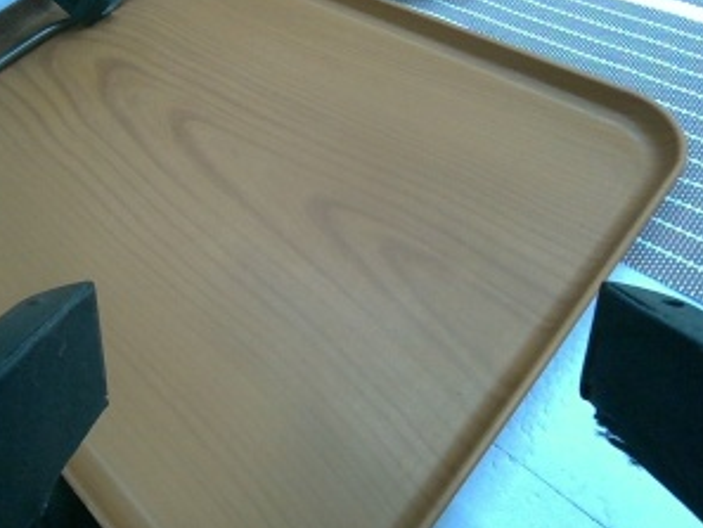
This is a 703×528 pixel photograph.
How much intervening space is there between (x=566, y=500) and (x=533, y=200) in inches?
4.54

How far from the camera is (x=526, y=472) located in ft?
0.562

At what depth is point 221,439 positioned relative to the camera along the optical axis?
0.177m

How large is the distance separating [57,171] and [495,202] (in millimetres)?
213

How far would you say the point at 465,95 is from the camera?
25.7 centimetres

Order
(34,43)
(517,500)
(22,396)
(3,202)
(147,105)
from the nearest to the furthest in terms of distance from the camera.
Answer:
(22,396) → (517,500) → (3,202) → (147,105) → (34,43)

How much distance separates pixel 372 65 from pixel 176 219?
13.1 cm

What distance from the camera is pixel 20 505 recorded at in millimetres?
62

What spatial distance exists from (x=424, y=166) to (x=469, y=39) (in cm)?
8.1

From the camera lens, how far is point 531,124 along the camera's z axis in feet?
0.805

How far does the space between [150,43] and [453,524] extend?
0.295 m

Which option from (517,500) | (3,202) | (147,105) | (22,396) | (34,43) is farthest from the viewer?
(34,43)

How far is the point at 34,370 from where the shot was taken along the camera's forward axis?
0.065 metres

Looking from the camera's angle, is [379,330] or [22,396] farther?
[379,330]

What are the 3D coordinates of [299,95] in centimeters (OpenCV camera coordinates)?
(-2.8, -8.7, 26.6)

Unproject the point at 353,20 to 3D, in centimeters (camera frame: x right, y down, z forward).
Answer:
(0.1, -13.8, 29.5)

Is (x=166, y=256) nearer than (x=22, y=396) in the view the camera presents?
No

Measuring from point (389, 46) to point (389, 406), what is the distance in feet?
0.636

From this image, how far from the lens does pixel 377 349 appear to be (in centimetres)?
19.2

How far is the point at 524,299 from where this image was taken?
200 mm

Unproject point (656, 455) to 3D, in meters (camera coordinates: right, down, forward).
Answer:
(0.047, 0.030, 0.085)

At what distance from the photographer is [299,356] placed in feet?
0.629

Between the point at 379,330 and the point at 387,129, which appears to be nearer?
the point at 379,330
